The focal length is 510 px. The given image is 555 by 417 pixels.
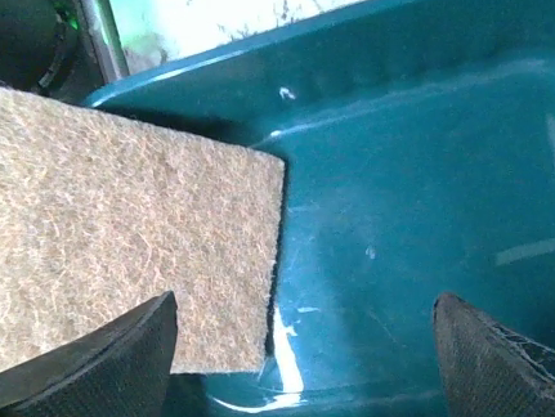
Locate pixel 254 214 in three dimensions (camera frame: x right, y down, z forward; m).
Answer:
(-0.010, 0.003, 0.224)

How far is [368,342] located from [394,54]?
123 millimetres

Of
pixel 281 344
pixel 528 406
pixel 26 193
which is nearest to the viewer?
pixel 528 406

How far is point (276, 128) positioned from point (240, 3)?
0.222 feet

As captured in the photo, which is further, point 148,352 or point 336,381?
point 336,381

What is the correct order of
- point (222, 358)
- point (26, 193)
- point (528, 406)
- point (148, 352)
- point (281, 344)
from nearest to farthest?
point (528, 406)
point (148, 352)
point (26, 193)
point (222, 358)
point (281, 344)

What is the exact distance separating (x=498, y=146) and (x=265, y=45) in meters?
0.108

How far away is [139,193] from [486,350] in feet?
0.472

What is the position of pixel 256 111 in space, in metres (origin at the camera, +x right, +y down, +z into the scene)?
(-0.009, -0.043, 0.231)

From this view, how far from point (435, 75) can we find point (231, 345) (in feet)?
0.478

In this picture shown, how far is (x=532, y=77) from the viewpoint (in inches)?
8.27

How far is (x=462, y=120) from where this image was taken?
219 millimetres

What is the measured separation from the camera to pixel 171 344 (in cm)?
14.6

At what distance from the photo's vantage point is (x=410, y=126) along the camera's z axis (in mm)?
226

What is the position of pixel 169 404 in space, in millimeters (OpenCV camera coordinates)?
(-50, 91, 232)

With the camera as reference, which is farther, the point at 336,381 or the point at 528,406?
the point at 336,381

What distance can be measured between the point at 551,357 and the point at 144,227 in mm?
152

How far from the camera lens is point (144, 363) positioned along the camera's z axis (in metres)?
0.121

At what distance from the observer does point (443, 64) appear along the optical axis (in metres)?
0.211

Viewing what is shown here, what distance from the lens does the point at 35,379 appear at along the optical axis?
87mm

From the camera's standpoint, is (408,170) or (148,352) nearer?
(148,352)

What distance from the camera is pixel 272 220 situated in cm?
23.1

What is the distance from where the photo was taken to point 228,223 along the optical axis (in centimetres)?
21.7
